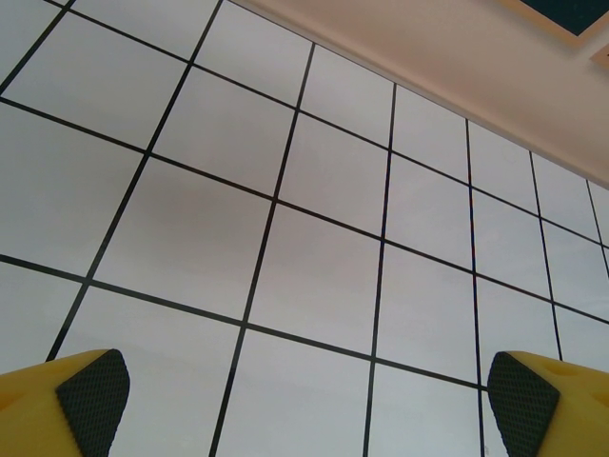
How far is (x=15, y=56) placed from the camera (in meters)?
0.26

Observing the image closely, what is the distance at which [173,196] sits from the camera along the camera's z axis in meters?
0.27

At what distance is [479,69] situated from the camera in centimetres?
42.7

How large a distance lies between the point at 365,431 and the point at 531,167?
1.241 ft

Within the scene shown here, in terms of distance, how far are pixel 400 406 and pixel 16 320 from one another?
0.25 m

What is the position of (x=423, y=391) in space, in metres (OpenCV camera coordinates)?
(0.091, 0.121, 0.282)

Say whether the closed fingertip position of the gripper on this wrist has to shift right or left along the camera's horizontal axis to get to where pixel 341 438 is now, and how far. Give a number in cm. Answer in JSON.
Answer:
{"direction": "right", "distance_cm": 2.4}

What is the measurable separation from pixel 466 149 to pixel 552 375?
388 millimetres

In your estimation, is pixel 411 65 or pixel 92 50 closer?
pixel 92 50

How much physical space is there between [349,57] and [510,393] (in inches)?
15.48

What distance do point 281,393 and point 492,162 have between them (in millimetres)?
349

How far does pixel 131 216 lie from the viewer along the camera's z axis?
0.824 feet

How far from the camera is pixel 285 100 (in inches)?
13.61

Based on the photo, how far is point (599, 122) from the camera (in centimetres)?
45.8

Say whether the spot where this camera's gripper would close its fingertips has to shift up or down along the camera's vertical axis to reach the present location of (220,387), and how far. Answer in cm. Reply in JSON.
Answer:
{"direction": "down", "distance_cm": 6.2}

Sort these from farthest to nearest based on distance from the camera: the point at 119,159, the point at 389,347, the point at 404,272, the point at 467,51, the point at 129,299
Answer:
1. the point at 467,51
2. the point at 404,272
3. the point at 389,347
4. the point at 119,159
5. the point at 129,299

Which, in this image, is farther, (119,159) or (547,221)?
(547,221)

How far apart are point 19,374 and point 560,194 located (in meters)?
0.54

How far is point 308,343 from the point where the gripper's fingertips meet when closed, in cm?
17.5

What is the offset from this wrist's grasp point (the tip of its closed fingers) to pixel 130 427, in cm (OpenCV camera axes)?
(-9.6, 7.4, 11.1)

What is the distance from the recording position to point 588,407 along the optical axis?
2.55 inches

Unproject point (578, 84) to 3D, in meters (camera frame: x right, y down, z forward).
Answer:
(0.312, -0.166, 0.423)

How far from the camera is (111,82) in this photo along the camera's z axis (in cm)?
28.5

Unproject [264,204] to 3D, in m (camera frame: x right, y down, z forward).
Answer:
(-0.030, -0.021, 0.293)

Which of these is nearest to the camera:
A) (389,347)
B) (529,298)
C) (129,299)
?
(129,299)

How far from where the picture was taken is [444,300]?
0.32 metres
